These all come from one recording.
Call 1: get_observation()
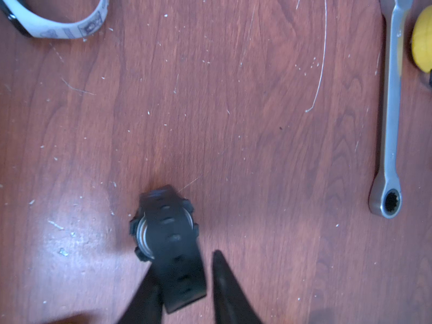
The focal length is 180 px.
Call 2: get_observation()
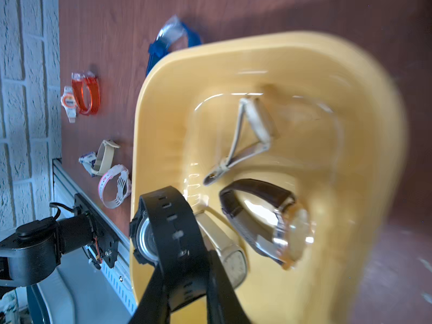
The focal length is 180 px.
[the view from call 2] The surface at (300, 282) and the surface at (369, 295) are 40 mm apart.
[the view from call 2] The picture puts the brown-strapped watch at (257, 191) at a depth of 139 mm.
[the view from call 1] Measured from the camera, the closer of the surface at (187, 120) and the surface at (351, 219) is the surface at (187, 120).
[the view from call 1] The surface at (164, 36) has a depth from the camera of 122 mm.
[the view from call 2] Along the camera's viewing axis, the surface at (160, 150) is 178 mm out.
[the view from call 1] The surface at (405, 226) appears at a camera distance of 263 mm.
